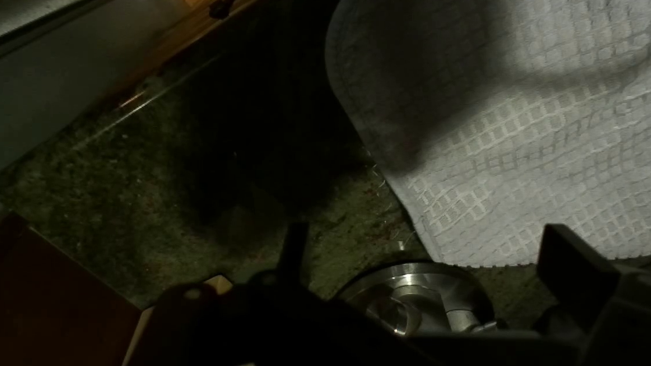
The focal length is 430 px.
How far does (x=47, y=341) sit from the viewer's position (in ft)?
1.251

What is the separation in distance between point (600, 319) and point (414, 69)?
257 mm

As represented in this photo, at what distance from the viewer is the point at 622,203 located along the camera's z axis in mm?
401

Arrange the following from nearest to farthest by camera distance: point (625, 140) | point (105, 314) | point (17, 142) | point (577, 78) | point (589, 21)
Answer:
point (589, 21) < point (577, 78) < point (625, 140) < point (105, 314) < point (17, 142)

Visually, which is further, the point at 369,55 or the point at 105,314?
the point at 105,314

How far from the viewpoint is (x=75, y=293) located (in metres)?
0.429

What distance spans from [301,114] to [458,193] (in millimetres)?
153

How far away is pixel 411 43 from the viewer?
310 millimetres

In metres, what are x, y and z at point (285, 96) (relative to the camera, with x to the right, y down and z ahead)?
(-0.031, -0.069, 0.343)

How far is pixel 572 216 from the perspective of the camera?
0.404 m

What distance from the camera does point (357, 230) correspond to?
0.422 m

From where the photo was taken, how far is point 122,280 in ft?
1.504

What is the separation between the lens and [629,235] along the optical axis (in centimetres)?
41.2

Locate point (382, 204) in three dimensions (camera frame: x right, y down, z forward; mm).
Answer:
(54, 20, 404)

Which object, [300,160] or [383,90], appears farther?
[300,160]

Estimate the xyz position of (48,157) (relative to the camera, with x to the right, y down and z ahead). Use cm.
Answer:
(-23.5, -2.1, 37.3)

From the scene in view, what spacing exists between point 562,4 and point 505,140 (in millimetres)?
111

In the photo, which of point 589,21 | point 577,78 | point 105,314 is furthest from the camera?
point 105,314

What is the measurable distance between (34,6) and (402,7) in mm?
571

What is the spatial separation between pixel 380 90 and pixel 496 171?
13.6 centimetres

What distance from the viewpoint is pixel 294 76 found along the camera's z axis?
0.334 m

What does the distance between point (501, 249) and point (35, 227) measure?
1.462ft
